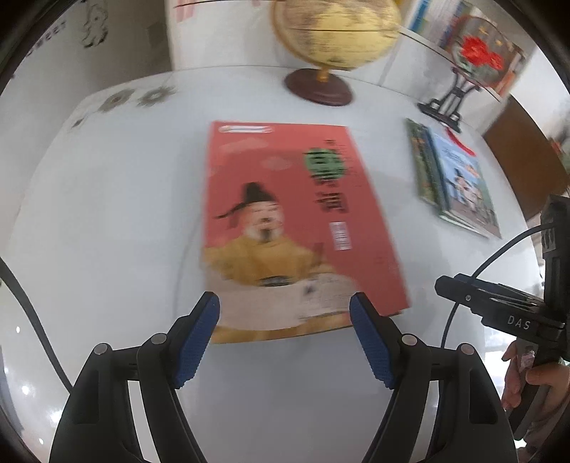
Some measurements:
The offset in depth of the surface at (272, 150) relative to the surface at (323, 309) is 54 millimetres.
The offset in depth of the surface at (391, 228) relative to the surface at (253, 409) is 95 millimetres.
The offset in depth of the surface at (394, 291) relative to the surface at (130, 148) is -74 millimetres.
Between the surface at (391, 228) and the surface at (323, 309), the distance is 148 millimetres.
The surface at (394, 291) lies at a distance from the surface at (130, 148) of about 373 millimetres.
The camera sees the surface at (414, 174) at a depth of 293 millimetres.
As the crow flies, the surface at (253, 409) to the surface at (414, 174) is 374 millimetres.
